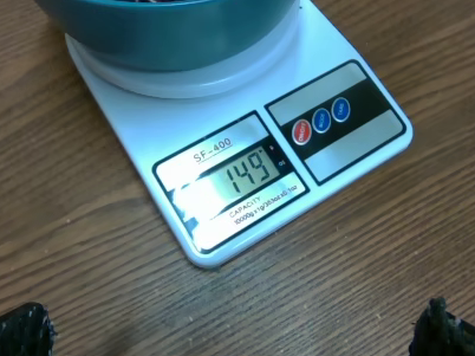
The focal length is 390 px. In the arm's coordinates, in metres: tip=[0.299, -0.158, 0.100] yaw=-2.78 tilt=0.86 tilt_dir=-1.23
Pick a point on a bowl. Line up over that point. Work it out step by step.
Bowl: pixel (173, 36)
Where the gripper would land: (230, 340)
Error right in the picture ≈ -0.027 m
Error up in the picture ≈ 0.115 m
Picture right, in the arm's axes = (cos(yaw), sin(yaw)) = (cos(-2.78), sin(-2.78)) = (-0.935, -0.354)
Picture up, in the arm's axes = (-sin(yaw), cos(yaw)) = (0.354, -0.935)
Move = error right * picture right + error up * picture up = -0.027 * (-0.935, -0.354) + 0.115 * (0.354, -0.935) = (0.066, -0.098) m
Goal = tip + move = (0.299, -0.158) + (0.066, -0.098) = (0.365, -0.256) m
Length of the move = sqrt(0.066^2 + (-0.098)^2) = 0.118 m
Lined up before moving (within 0.02 m)? 0.118 >= 0.02, so no
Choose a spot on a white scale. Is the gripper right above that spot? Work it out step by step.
White scale: pixel (254, 131)
Where the gripper would land: (230, 340)
Error right in the picture ≈ 0.011 m
Error up in the picture ≈ 0.108 m
Picture right, in the arm's axes = (cos(yaw), sin(yaw)) = (cos(-2.78), sin(-2.78)) = (-0.935, -0.354)
Picture up, in the arm's axes = (-sin(yaw), cos(yaw)) = (0.354, -0.935)
Move = error right * picture right + error up * picture up = 0.011 * (-0.935, -0.354) + 0.108 * (0.354, -0.935) = (0.028, -0.105) m
Goal = tip + move = (0.299, -0.158) + (0.028, -0.105) = (0.327, -0.263) m
Length of the move = sqrt(0.028^2 + (-0.105)^2) = 0.109 m
Lined up (within 0.02 m)? 0.109 >= 0.02, so no
